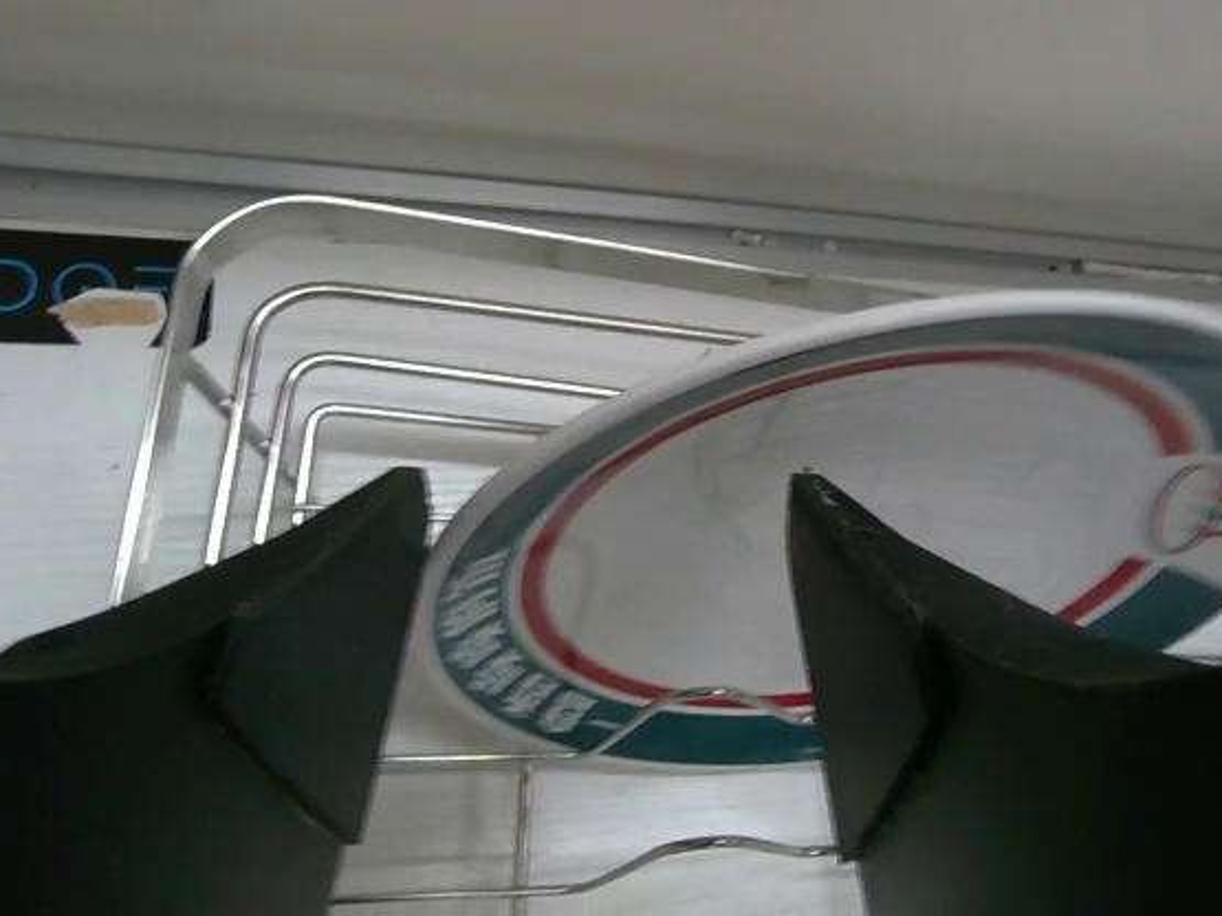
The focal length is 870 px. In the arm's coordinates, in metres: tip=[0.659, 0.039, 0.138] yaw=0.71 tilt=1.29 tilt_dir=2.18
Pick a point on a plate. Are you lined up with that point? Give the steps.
Plate: pixel (1115, 454)
Spot straight below the gripper: (604, 493)
Gap right in the image ~ 0.091 m
Gap up in the image ~ 0.009 m
Image right, in the arm's axes = (cos(yaw), sin(yaw)) = (cos(0.71), sin(0.71)) = (0.758, 0.652)
Image up, in the arm's axes = (-sin(yaw), cos(yaw)) = (-0.652, 0.758)
Move = gap right * image right + gap up * image up = 0.091 * (0.758, 0.652) + 0.009 * (-0.652, 0.758) = (0.063, 0.066) m
Goal = tip + move = (0.659, 0.039) + (0.063, 0.066) = (0.722, 0.105) m
Distance to move = sqrt(0.063**2 + 0.066**2) = 0.091 m
Lined up (within 0.02 m)? 0.091 >= 0.02, so no
